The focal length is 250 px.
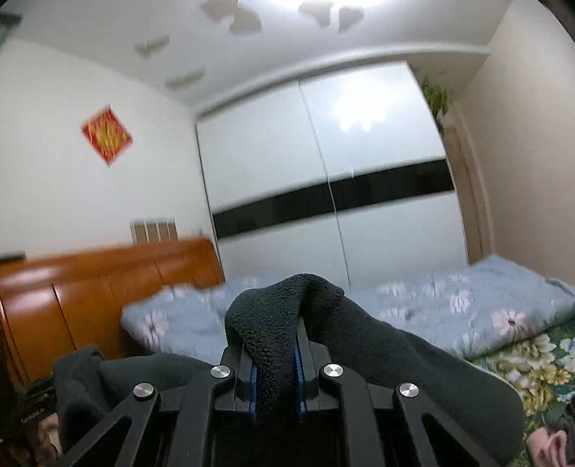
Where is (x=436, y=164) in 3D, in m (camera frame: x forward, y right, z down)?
(1.644, 1.154, -0.564)

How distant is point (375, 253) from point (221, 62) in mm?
1979

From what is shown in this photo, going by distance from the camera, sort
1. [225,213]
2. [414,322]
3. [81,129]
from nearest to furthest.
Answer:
1. [414,322]
2. [81,129]
3. [225,213]

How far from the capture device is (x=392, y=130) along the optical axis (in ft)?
5.643

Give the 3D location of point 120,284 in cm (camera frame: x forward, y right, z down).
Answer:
(97.7, -79.2, 22.6)

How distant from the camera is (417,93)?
64.36 inches

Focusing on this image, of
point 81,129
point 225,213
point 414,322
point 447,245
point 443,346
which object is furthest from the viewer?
point 225,213

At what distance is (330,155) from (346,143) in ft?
0.533

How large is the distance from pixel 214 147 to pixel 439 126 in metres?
2.030

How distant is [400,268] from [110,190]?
6.667ft

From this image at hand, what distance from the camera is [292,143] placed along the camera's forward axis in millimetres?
1930

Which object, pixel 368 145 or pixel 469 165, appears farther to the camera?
pixel 469 165

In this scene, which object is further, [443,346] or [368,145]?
[368,145]

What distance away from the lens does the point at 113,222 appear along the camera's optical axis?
1.184 meters

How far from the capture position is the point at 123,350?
849 millimetres

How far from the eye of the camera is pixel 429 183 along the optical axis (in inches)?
65.59

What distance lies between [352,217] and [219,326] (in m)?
1.244

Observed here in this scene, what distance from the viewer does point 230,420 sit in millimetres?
59

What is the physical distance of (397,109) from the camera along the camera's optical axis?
66.77 inches

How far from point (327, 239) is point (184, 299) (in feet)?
3.800

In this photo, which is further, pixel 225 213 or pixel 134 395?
pixel 225 213

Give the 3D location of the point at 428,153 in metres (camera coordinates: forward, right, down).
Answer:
(1.657, 1.097, -0.649)

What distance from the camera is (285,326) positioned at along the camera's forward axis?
0.100 metres
